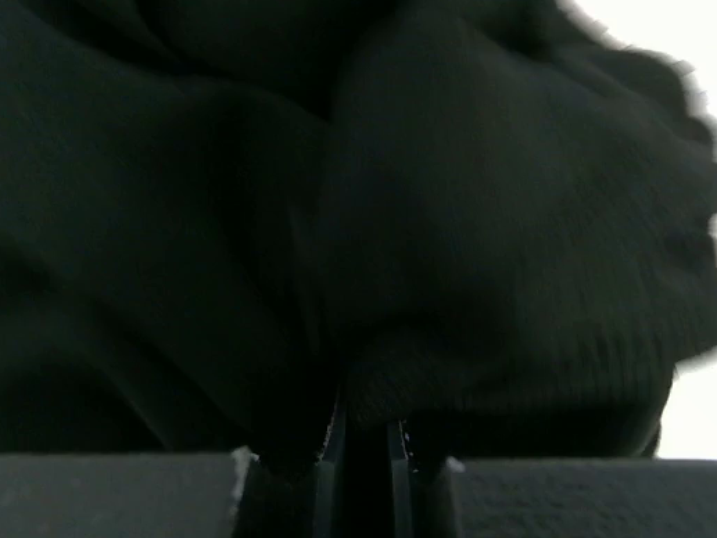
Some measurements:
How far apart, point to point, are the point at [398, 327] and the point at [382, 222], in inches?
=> ~0.8 inches
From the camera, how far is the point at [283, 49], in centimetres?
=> ~12.4 centimetres
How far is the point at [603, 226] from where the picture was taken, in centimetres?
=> ~10.8 centimetres
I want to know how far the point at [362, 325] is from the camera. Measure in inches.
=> ~4.2 inches
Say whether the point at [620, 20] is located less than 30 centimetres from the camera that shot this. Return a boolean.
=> True
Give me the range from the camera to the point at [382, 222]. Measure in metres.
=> ~0.105 metres
